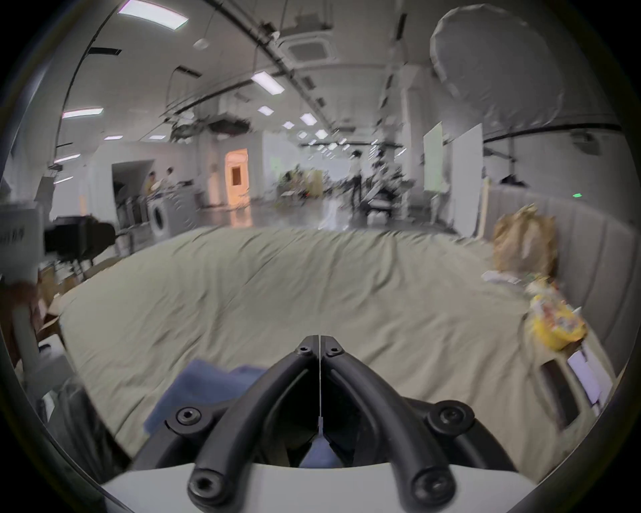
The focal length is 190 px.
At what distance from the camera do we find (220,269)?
566 mm

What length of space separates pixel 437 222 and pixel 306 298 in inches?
163.12

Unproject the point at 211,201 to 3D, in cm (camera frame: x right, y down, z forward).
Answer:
(-434.0, -220.4, 651.5)

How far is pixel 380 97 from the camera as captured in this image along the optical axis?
5.083 metres

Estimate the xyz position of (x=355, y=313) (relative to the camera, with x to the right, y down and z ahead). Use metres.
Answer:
(0.071, 0.117, 0.378)

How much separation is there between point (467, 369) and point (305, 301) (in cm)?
35.3

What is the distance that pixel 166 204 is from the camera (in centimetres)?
188.1

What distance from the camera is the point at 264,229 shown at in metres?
1.048

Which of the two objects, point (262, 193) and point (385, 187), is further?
point (262, 193)

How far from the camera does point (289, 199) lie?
18.779 ft

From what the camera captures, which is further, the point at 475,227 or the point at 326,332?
the point at 475,227

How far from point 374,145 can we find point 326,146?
1818 millimetres

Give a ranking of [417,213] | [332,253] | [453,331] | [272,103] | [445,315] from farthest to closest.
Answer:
[272,103]
[417,213]
[332,253]
[445,315]
[453,331]

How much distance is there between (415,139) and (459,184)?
297.1 centimetres

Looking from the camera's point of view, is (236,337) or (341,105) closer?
(236,337)

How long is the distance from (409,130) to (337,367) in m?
6.314

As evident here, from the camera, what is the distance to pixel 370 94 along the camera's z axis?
504.9 cm

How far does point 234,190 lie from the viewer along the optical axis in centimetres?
673.0

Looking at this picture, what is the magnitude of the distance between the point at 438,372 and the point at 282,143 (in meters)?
8.115

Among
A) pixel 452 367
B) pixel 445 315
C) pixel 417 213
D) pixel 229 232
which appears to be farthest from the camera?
pixel 417 213

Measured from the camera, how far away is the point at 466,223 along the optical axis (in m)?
2.338

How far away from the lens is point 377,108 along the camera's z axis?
216.08 inches

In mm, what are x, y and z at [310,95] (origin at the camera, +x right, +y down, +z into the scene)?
(-369, -5703, 5129)
